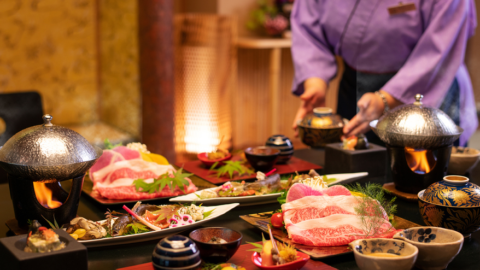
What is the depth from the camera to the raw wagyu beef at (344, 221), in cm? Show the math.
Opposite edges: (285, 226), (397, 231)
Physical size across the line of sight ≈ 25.7 cm
Size in the image = √((397 - 285)² + (231 - 226)²) = 112 px
Focal length ≈ 460 px
Distance = focal length × physical size / size in the image = 460 × 25.7 / 112 = 105.6 cm
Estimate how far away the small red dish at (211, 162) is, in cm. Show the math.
Opposite edges: (197, 155), (231, 156)
Physical size across the line of sight ≈ 12.8 cm
Size in the image = √((231 - 197)² + (156 - 155)²) = 34 px
Distance = focal length × physical size / size in the image = 460 × 12.8 / 34 = 173.2 cm
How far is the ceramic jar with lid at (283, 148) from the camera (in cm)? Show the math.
Opposite edges: (272, 135), (287, 161)
Physical size across the line of sight ≈ 11.4 cm
Size in the image = √((287 - 272)² + (161 - 135)²) = 30 px
Distance = focal length × physical size / size in the image = 460 × 11.4 / 30 = 174.8 cm
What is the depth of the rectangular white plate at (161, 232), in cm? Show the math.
Opposite edges: (86, 246), (237, 205)
Physical size across the line of sight ≈ 35.9 cm
Size in the image = √((237 - 86)² + (246 - 205)²) = 156 px
Distance = focal length × physical size / size in the image = 460 × 35.9 / 156 = 105.9 cm
